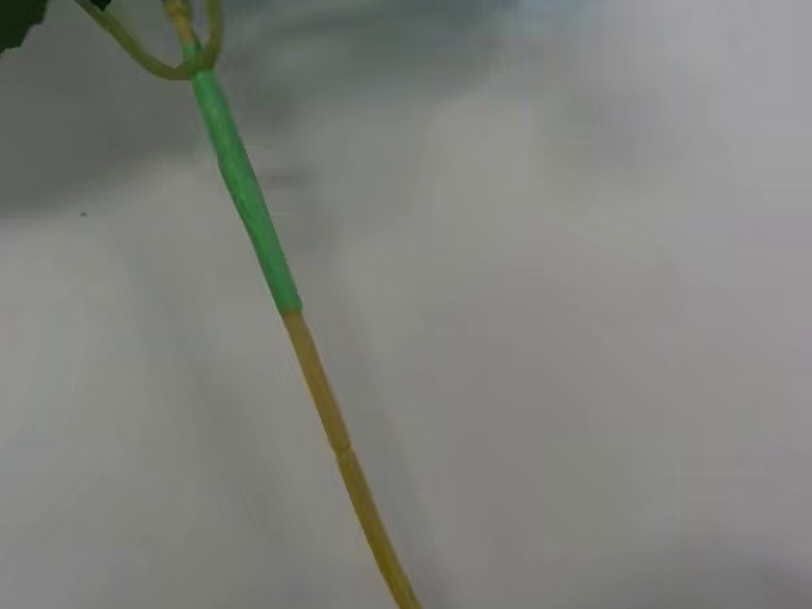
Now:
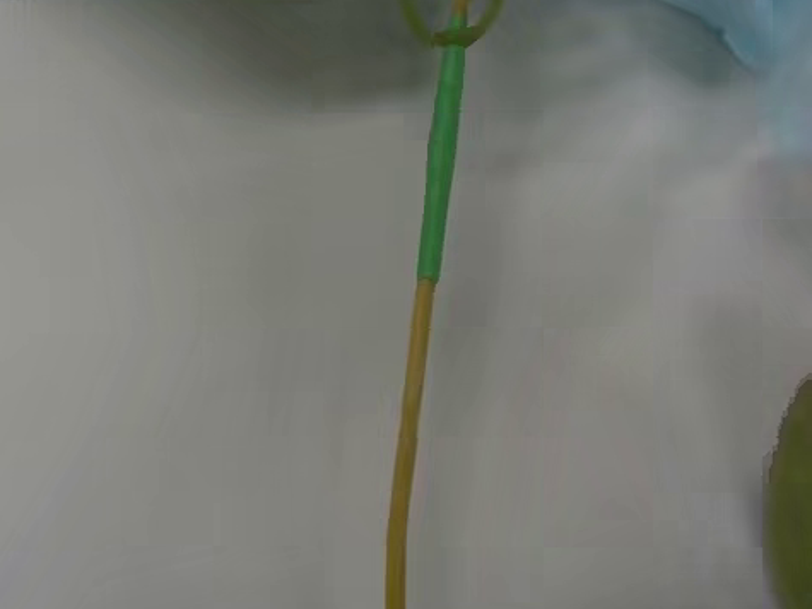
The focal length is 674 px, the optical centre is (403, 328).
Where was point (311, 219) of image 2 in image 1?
[57, 518]
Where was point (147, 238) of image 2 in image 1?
out of view
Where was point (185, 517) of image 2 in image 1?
out of view
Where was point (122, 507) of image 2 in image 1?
out of view
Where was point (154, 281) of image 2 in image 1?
out of view
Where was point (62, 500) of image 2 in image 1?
out of view
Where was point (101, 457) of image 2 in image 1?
out of view
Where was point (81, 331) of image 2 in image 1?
out of view
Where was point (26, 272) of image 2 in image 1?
out of view
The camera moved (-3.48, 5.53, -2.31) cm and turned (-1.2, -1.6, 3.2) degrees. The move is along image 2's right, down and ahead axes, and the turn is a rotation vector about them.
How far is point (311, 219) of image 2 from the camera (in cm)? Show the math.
Match in image 1: (57, 518)
Lens distortion: small
Without the rotation = (57, 518) rotated by (1.2, 1.6, -3.2) degrees = (93, 518)
Shift in y = 518 - 219 = 299 px
Pixels from centre = 518 - 328 = 190 px
Depth = (focal length * move down - pixels from centre * move ahead) / shift = (674 * 5.53 - 190 * (-2.31)) / 299 = (3727.22 - (-438.9)) / 299 = 4166.12 / 299 = 13.9 cm
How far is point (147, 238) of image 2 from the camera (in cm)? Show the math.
Match in image 1: out of view, so can't triangulate
Estimated depth ≈ 13.3 cm
